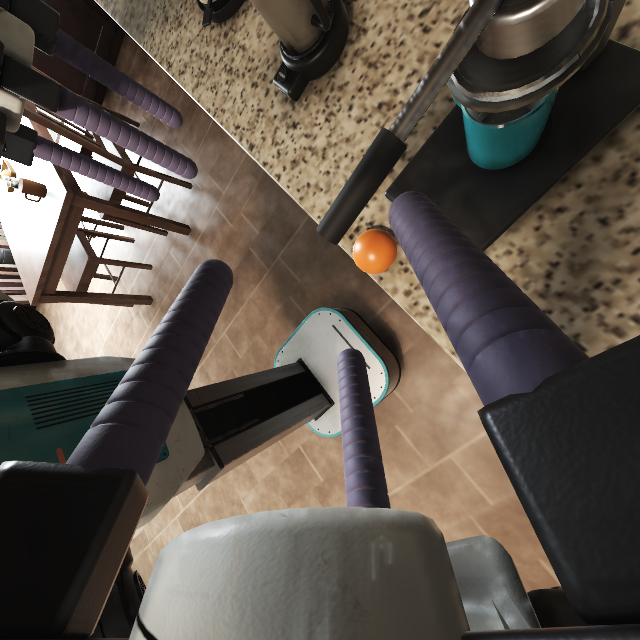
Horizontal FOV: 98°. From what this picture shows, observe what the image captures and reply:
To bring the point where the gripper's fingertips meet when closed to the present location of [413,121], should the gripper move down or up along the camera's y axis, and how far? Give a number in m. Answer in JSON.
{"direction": "up", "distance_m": 0.133}

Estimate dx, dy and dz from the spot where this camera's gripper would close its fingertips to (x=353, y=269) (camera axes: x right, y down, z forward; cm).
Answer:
(17.4, -24.8, 131.7)

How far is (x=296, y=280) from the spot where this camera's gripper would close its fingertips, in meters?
1.525

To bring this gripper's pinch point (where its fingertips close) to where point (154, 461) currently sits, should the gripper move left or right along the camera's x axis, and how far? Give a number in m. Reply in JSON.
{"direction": "left", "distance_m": 0.041}

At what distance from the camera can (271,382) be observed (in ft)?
3.523

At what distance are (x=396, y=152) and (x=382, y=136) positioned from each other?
16mm

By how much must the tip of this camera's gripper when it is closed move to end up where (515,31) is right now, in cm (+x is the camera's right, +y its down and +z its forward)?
(13.0, -17.7, 4.7)

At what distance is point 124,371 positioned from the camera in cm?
52.9

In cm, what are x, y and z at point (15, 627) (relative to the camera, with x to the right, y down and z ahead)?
(-4.4, 4.4, 4.0)

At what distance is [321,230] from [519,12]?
18.7 cm

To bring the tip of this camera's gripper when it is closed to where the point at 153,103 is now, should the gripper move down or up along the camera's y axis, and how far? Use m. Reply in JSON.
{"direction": "up", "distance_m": 0.178}

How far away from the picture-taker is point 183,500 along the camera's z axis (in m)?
2.243

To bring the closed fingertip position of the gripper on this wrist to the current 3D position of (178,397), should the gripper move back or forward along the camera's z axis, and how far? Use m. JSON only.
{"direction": "back", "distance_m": 0.062}

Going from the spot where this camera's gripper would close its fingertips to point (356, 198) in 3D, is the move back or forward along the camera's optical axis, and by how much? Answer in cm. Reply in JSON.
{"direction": "forward", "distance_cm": 9.5}

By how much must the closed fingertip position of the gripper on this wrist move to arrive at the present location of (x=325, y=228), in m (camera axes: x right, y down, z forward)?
(0.003, -0.066, 0.111)

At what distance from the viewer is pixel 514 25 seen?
183 mm

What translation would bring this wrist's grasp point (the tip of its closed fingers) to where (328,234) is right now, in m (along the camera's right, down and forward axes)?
(0.006, -0.060, 0.113)

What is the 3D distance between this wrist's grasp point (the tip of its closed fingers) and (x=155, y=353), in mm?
82

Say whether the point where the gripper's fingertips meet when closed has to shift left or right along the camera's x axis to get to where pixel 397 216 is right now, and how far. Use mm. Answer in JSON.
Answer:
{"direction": "right", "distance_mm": 26}
